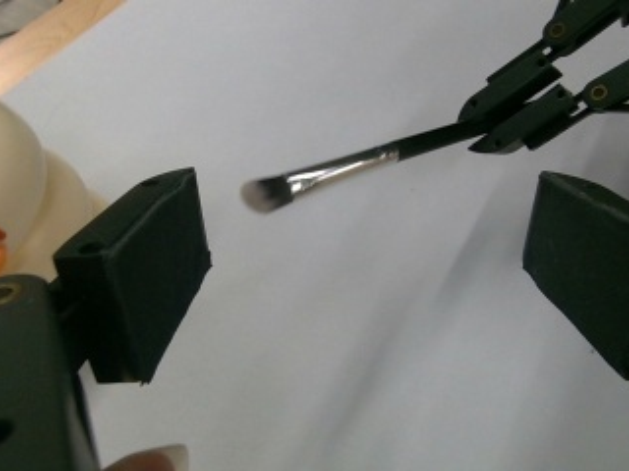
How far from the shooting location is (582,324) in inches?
3.29

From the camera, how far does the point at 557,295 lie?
91 millimetres

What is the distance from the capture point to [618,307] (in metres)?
0.074

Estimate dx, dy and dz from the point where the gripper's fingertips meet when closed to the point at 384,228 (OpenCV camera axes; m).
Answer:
(0.027, 0.001, 0.125)

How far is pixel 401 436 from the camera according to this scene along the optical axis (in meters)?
0.181

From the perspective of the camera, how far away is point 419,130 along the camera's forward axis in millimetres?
263

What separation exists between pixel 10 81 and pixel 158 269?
0.394m

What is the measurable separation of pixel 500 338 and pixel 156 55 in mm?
313

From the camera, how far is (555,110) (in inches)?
5.85

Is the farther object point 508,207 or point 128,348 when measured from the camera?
point 508,207

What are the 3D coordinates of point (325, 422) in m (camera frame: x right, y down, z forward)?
(0.005, 0.083, 0.188)

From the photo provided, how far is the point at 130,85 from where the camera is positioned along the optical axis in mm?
321

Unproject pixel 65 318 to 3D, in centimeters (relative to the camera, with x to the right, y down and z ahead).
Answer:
(-4.0, 1.4, 7.1)

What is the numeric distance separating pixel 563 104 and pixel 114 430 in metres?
0.233

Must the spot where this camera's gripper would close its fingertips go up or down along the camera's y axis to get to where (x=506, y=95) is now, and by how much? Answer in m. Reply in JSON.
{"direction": "up", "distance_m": 0.049}

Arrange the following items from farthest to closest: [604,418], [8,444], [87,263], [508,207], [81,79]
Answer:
1. [81,79]
2. [508,207]
3. [604,418]
4. [87,263]
5. [8,444]

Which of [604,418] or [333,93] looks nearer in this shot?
[604,418]

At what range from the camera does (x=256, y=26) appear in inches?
13.26

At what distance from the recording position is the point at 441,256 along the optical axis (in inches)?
8.65

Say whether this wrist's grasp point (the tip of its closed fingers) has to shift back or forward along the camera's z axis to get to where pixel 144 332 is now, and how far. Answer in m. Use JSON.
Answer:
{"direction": "back", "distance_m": 0.027}

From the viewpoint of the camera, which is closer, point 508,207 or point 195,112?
point 508,207

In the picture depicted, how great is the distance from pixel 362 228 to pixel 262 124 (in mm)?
104

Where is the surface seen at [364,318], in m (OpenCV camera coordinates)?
(0.025, 0.041, 0.209)

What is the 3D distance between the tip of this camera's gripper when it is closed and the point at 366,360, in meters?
0.112

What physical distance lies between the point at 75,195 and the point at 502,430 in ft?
0.711

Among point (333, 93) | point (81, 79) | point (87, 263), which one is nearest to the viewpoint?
point (87, 263)

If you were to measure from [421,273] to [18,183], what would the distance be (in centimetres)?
17.7
